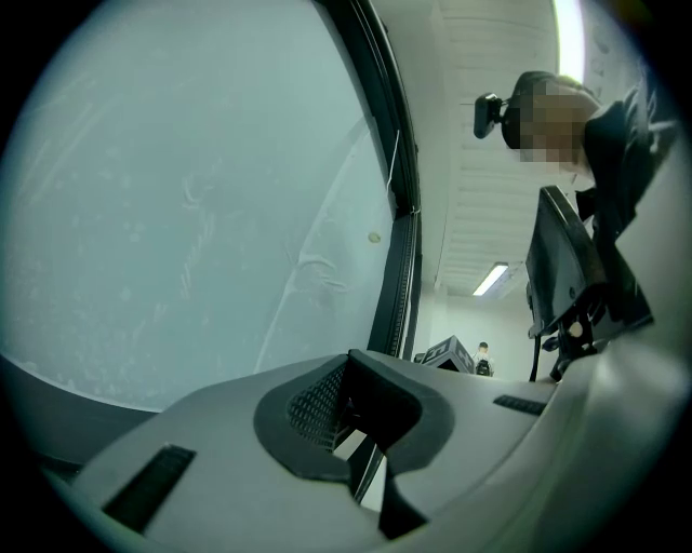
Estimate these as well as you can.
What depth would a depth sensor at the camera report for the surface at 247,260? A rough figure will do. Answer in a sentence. Seen from the camera, the surface at 247,260 lies at a depth of 133mm.
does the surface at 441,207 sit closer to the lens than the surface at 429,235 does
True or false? true
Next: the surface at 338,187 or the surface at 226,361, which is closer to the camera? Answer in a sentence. Looking at the surface at 338,187 and the surface at 226,361, what sits nearer the lens is the surface at 226,361.
